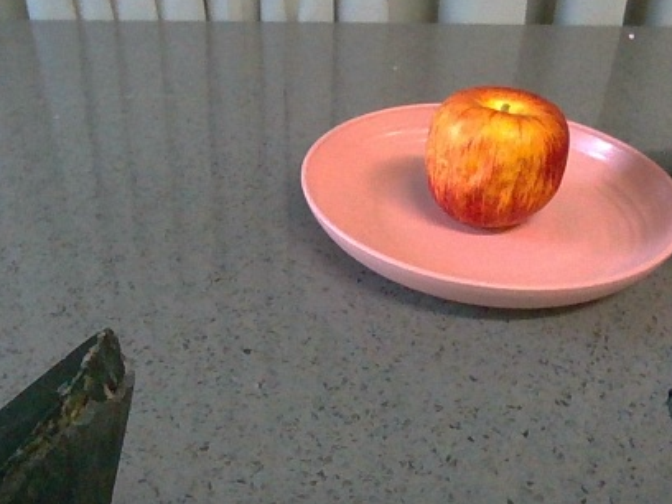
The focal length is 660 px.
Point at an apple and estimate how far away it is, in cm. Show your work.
Pixel: (494, 157)
Edges: (425, 148), (565, 168)
Apparent span = sqrt((565 - 425)**2 + (168 - 148)**2) = 141 px
Physical span ~ 6.7 cm
Distance from the camera = focal length * physical span / apparent span = 660 * 6.7 / 141 = 31.4 cm
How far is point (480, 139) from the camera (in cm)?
30.3
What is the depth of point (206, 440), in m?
0.227
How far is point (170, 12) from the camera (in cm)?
71.5
